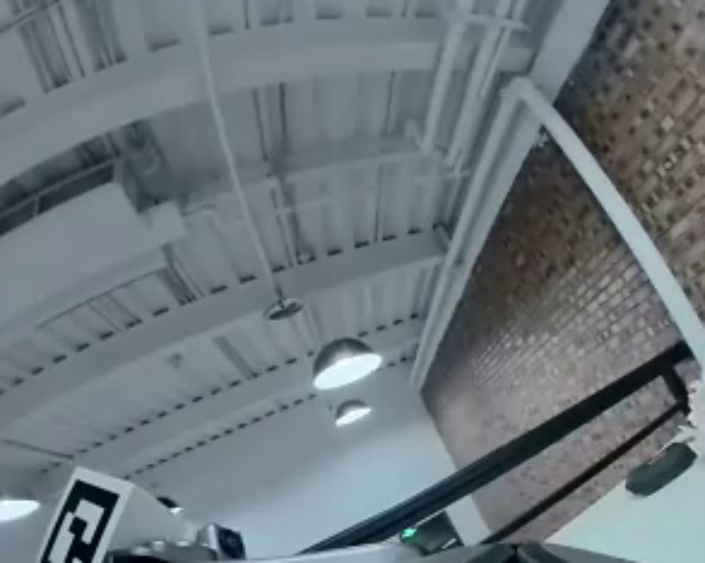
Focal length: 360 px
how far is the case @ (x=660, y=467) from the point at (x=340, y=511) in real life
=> 5.62 meters.
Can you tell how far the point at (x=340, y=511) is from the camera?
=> 5.05 meters.
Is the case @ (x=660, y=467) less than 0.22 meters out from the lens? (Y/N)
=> N.
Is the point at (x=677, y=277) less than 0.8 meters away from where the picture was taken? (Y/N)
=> N.
